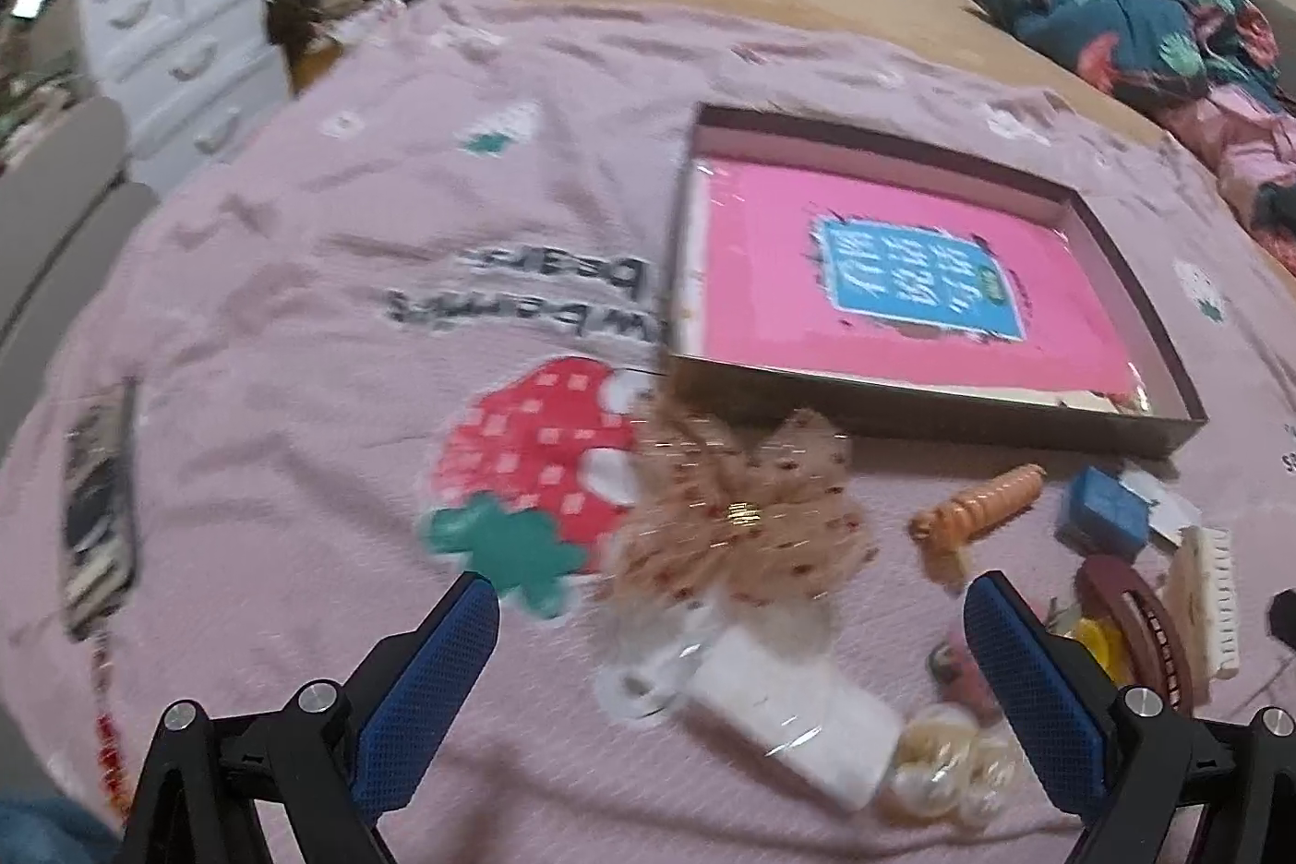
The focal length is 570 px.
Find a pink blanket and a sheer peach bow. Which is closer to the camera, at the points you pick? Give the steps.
Pink blanket: pixel (448, 225), depth: about 27.6 cm
Sheer peach bow: pixel (771, 525), depth: about 17.5 cm
Compare the depths: 17.5 < 27.6
Closer to the camera: sheer peach bow
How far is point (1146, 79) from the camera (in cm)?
73.8
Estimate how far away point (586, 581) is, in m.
0.181
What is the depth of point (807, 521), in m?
0.170
